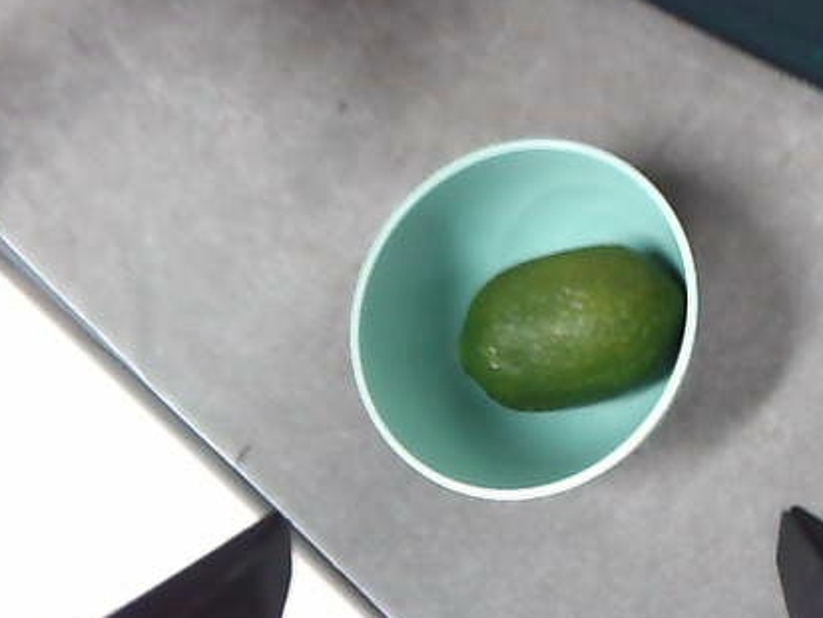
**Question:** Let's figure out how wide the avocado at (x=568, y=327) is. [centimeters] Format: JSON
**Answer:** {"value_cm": 5.1}

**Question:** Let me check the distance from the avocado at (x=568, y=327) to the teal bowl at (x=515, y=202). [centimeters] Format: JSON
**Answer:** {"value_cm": 6.1}

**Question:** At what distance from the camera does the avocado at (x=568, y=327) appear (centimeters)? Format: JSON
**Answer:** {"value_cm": 29.1}

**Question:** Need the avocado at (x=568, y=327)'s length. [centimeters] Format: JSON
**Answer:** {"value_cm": 8.2}

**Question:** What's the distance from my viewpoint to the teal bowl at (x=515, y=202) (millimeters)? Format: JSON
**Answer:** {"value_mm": 327}

